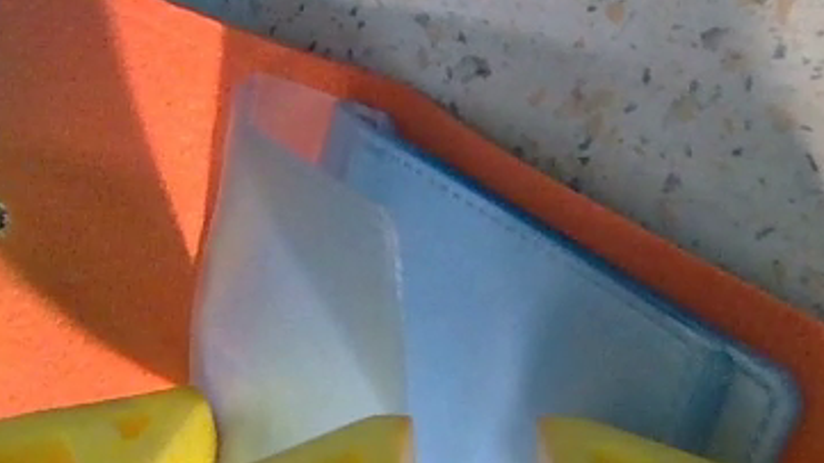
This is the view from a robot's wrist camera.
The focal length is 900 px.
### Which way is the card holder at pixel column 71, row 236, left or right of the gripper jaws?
left

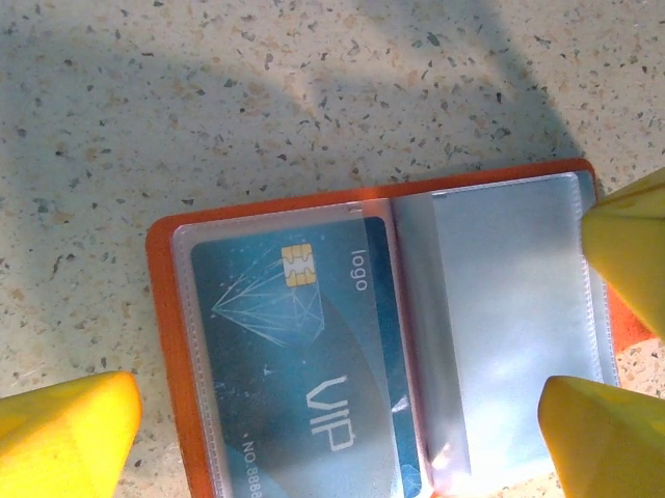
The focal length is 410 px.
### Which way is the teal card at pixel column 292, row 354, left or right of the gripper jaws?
left

